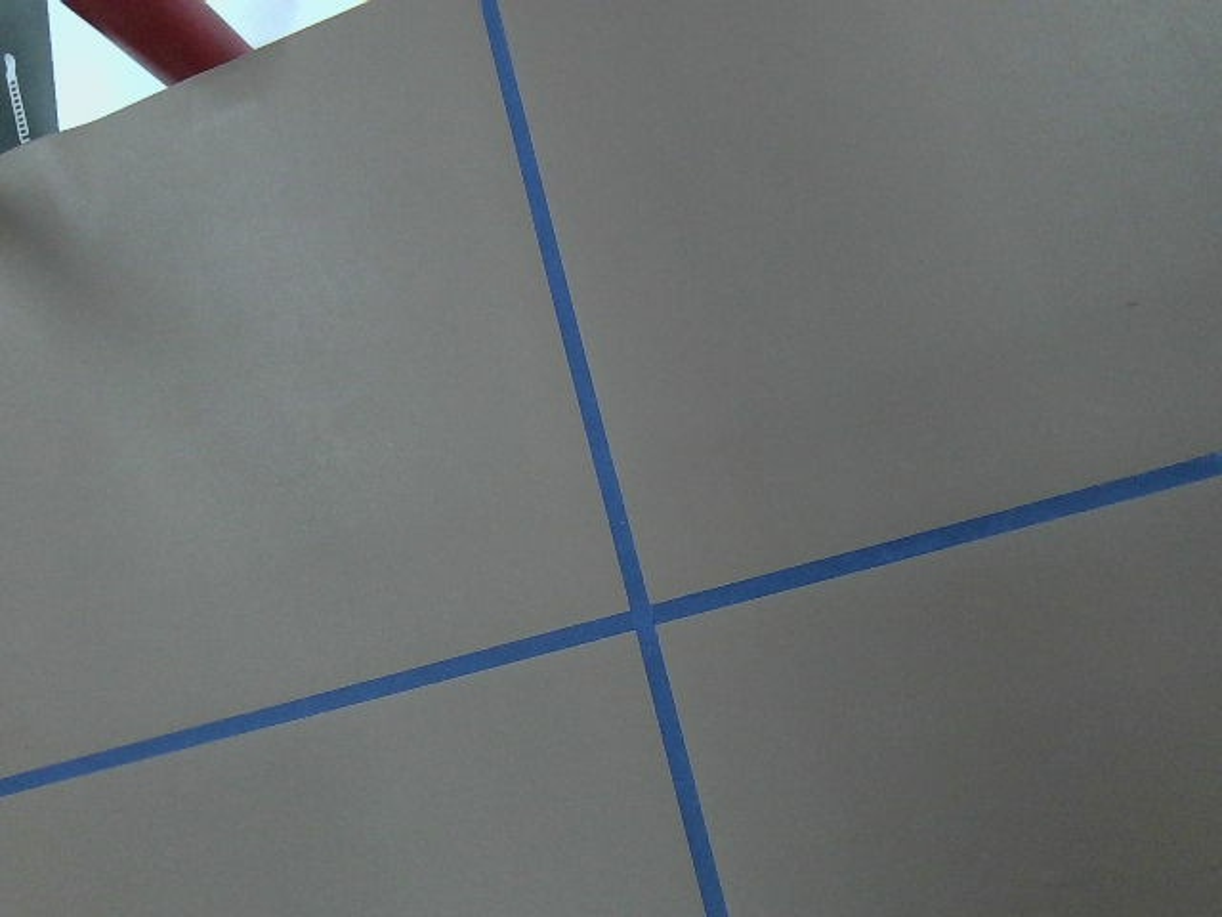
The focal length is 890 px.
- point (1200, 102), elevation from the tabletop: 0.0 cm.
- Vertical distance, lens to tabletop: 43.3 cm.
